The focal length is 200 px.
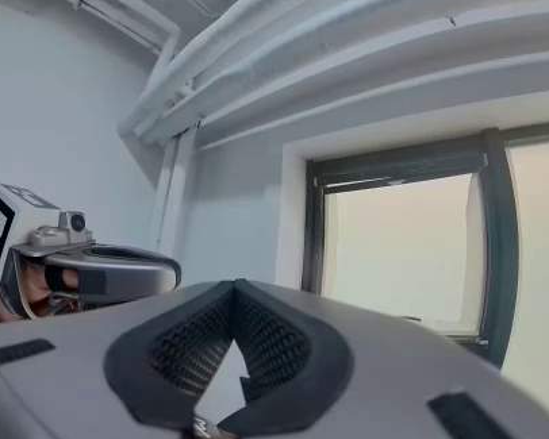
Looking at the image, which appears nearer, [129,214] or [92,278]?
[92,278]

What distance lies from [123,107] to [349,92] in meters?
1.616

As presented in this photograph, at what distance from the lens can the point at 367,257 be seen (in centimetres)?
103.3

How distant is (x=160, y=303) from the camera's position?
0.263ft

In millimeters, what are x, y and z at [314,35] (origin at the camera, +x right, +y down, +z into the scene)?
(165, -597, 526)

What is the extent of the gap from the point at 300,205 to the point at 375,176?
0.395 metres

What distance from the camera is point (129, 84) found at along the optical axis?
1178mm

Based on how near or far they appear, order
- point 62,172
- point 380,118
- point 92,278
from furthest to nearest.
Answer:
point 62,172 > point 380,118 > point 92,278

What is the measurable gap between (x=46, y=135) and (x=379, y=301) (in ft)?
7.282

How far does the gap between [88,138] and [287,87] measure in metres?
1.411

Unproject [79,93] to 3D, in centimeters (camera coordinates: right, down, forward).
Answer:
(-140.5, -88.4, 88.4)

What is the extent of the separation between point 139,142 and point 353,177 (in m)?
1.556

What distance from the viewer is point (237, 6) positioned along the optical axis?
431 mm

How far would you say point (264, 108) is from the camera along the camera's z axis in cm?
101.6

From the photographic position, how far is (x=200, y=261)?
1.218m

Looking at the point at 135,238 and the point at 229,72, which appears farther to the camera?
the point at 135,238

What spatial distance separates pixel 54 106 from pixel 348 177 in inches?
77.61

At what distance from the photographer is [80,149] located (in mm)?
974

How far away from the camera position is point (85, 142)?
3.275ft

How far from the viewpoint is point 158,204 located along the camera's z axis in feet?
3.822

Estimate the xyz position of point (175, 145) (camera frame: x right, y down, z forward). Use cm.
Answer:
(-66.1, -49.3, 120.2)

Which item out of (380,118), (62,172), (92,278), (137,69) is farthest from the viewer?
(137,69)
